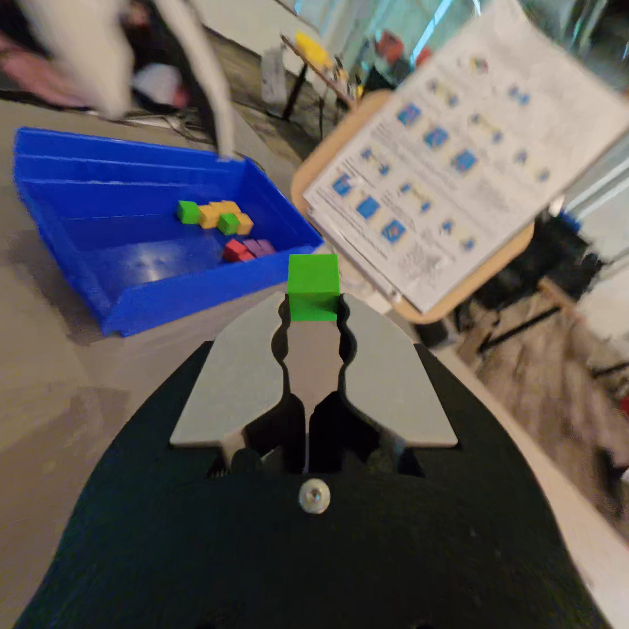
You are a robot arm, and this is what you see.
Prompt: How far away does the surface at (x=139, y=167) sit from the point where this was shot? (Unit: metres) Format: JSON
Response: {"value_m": 0.347}

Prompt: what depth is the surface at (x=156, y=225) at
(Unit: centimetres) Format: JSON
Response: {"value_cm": 39.9}

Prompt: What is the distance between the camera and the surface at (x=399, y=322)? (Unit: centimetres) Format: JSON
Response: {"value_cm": 57.5}

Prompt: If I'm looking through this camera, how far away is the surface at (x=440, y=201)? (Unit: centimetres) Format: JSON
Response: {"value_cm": 40.5}

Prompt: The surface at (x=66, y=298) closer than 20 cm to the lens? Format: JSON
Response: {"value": false}

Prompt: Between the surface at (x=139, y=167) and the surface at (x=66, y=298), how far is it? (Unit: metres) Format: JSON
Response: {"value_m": 0.191}

